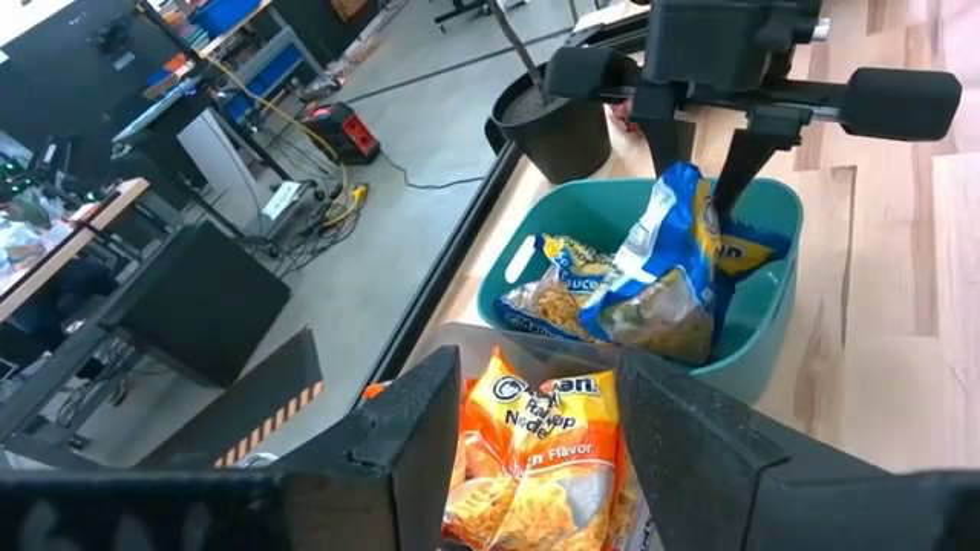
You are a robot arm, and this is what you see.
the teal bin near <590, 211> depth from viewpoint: 16.5 inches.
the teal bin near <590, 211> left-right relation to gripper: Right.
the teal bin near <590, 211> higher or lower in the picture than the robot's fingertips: Higher.
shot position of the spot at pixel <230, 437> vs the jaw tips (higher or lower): Lower.
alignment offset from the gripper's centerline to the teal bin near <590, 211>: Right: 2.7 inches / down: 1.3 inches.
